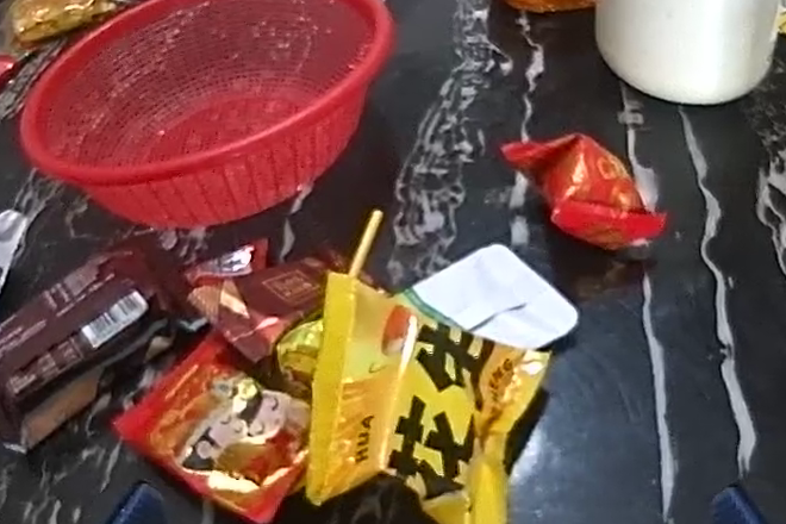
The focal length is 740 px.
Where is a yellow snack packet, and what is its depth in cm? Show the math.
Location: (424, 401)
Edges: (314, 383), (507, 445)
Size in pixels = √((507 − 314)² + (445 − 383)²) = 203 px
Actual size ≈ 6.1 cm
Distance from the camera = focal length × actual size / size in pixels = 740 × 6.1 / 203 = 22.2 cm
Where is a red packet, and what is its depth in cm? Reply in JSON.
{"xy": [596, 203], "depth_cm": 27.0}
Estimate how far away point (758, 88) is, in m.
0.364
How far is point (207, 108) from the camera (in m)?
0.380
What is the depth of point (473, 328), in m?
0.261
